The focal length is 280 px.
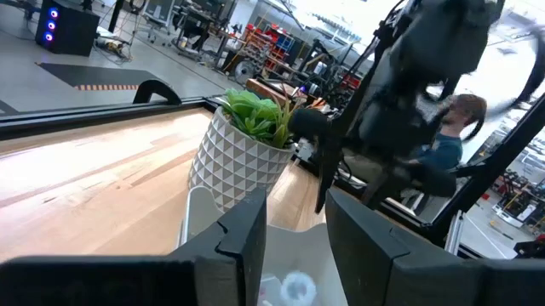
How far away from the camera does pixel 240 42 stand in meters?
4.46

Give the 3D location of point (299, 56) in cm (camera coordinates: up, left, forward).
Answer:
(156.1, -38.9, 433.9)

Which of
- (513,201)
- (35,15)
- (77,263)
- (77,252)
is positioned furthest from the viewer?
(513,201)

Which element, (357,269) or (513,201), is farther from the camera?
(513,201)

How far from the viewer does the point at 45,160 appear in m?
0.32

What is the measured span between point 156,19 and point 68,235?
5097 mm

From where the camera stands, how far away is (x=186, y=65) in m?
4.55

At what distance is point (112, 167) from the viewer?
1.208 feet

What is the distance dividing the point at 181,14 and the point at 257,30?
49.33 inches

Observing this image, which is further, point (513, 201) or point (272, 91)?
point (513, 201)

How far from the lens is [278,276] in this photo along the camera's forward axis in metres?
0.34

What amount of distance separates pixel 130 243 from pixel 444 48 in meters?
0.34

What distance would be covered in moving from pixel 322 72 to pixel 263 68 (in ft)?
4.72

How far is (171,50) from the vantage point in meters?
4.75

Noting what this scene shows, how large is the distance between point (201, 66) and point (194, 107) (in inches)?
164.16

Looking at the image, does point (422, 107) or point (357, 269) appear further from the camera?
point (422, 107)

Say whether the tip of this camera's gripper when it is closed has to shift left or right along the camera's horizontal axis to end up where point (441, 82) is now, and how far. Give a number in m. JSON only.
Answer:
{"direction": "right", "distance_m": 0.132}

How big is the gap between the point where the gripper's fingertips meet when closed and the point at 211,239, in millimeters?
50

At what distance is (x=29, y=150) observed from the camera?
320mm

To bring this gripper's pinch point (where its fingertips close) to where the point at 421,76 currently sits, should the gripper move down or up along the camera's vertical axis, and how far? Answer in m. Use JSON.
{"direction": "up", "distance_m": 0.087}

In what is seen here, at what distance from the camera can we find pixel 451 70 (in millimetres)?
225

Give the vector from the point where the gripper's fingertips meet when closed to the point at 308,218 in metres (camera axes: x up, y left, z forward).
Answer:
(-0.098, -0.053, 0.403)

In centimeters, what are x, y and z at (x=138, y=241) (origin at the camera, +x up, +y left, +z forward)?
(-9.0, 14.1, 28.4)

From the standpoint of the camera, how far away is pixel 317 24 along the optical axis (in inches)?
169.96

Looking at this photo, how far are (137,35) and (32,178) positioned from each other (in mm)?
5189

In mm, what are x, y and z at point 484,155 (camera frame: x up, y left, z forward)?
(-1, -499, 649)

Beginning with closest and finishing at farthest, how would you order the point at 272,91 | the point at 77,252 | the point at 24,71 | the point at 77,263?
the point at 77,263 → the point at 77,252 → the point at 272,91 → the point at 24,71
